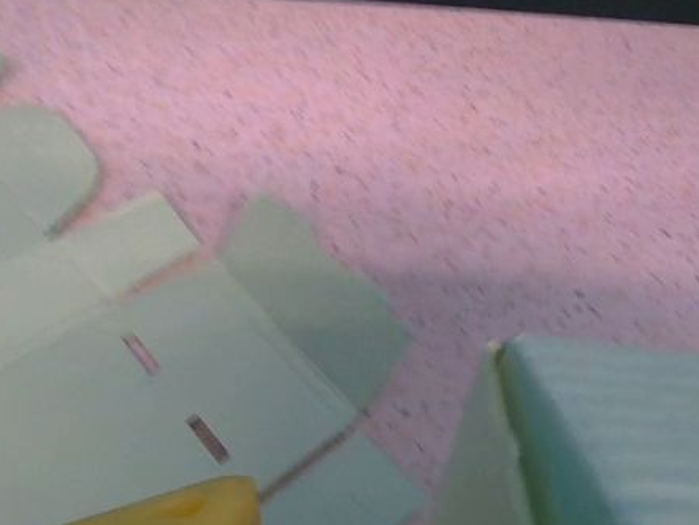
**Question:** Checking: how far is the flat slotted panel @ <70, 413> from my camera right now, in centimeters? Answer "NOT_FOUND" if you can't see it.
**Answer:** 22.1 centimeters.

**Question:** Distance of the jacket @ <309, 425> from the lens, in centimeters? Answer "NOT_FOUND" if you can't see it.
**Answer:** NOT_FOUND

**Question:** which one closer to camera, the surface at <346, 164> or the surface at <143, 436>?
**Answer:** The surface at <143, 436>.

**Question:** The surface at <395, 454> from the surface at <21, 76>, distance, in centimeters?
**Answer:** 27.2 centimeters.

